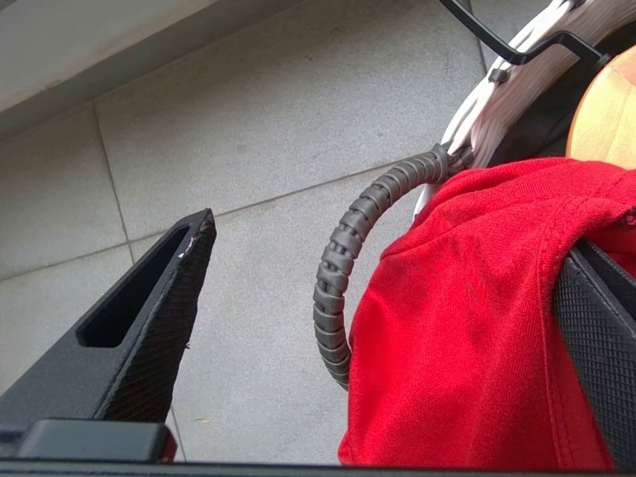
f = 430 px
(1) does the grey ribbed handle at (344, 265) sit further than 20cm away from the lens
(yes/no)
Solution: no
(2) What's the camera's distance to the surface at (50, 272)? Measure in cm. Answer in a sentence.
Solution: The depth of the surface at (50, 272) is 81.8cm.
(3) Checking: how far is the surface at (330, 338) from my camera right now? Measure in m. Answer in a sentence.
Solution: Relative to the camera, the surface at (330, 338) sits at a depth of 0.176m.
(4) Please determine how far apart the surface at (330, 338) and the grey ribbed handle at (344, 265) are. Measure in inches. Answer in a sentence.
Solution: The 3D distance between the surface at (330, 338) and the grey ribbed handle at (344, 265) comes to 1.2in.
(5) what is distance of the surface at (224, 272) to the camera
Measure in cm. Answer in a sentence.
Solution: Looking through the camera, the surface at (224, 272) is about 67.1cm away.
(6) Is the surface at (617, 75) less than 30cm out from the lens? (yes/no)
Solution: yes
